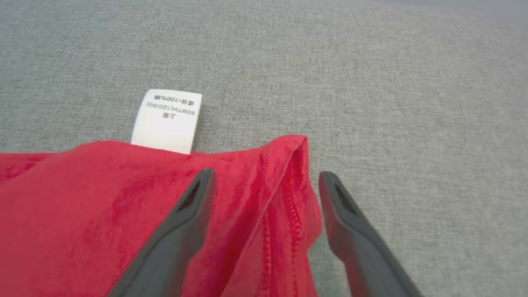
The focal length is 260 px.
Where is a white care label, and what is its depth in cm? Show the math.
Location: (169, 110)
Opposite edges: (161, 149), (172, 90)
Size in the image = √((172 − 161)² + (149 − 90)²) = 60 px
Real size ≈ 3.0 cm
Depth = focal length × real size ÷ size in the image = 260 × 3.0 ÷ 60 = 13.0 cm
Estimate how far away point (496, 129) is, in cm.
14.7
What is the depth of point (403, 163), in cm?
13.5
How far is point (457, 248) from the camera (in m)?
0.120
